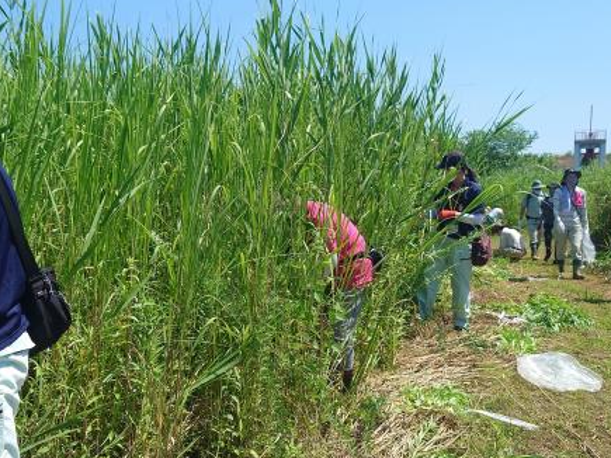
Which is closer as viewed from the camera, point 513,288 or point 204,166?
point 204,166

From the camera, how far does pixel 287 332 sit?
335 centimetres

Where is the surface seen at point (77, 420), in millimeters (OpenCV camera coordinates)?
(-845, 712, 2727)

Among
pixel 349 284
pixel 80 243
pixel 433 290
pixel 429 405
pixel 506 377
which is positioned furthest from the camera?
pixel 433 290

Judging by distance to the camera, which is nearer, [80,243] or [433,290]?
[80,243]

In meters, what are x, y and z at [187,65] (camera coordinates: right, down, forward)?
(-0.60, -0.83, 3.84)

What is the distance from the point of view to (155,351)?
2782 millimetres

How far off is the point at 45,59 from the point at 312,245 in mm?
1422

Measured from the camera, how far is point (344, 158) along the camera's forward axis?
404 cm

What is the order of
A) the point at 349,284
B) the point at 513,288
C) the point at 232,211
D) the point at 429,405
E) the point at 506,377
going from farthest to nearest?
the point at 513,288
the point at 506,377
the point at 429,405
the point at 349,284
the point at 232,211

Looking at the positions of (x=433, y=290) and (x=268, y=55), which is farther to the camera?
(x=433, y=290)

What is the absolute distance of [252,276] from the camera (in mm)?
3171

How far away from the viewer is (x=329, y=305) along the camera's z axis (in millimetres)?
3735

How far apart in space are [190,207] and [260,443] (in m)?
1.11

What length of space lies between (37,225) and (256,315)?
970mm

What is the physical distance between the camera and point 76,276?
8.94 feet

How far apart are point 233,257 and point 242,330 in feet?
1.07

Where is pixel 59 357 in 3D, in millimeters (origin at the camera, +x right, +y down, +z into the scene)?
(-874, 457, 2613)

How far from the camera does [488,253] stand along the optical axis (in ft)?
22.5

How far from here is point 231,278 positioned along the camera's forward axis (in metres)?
3.25

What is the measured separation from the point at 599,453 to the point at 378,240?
1725mm

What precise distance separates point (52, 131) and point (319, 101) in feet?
5.51

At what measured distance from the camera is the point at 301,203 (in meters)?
3.58
